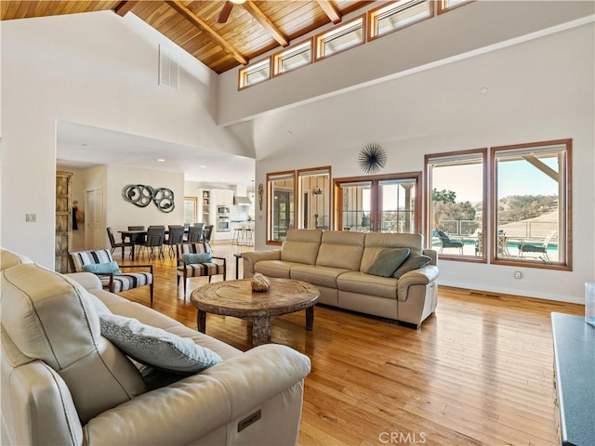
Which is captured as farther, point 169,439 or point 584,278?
point 584,278

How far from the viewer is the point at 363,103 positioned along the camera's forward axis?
17.2ft

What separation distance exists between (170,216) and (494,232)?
887 cm

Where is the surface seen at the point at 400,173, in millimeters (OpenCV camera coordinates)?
(1956, -947, 5816)

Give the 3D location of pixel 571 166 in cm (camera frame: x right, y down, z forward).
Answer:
(385, -79, 430)

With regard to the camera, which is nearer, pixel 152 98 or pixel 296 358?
pixel 296 358

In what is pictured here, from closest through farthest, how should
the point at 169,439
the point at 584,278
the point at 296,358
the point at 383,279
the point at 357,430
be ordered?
the point at 169,439 → the point at 296,358 → the point at 357,430 → the point at 383,279 → the point at 584,278

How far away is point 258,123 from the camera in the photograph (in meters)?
6.59

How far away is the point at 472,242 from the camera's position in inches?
205

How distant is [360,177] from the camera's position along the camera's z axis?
638cm

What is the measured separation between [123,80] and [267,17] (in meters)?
2.67

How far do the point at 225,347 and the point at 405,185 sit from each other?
5.11m

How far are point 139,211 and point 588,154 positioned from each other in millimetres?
10154

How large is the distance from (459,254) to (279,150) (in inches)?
175

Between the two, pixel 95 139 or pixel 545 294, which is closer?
pixel 545 294

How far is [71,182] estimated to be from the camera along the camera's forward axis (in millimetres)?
5715

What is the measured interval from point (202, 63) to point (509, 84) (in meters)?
5.58

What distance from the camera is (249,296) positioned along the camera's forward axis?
2.81m

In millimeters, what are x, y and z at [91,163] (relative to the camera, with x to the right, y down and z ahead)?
(-5656, -1647, 8391)

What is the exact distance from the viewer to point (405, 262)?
12.0ft

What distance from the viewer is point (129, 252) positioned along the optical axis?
9.27 metres

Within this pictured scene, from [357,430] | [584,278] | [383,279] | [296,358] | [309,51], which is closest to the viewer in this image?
[296,358]

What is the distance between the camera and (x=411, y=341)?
2928mm
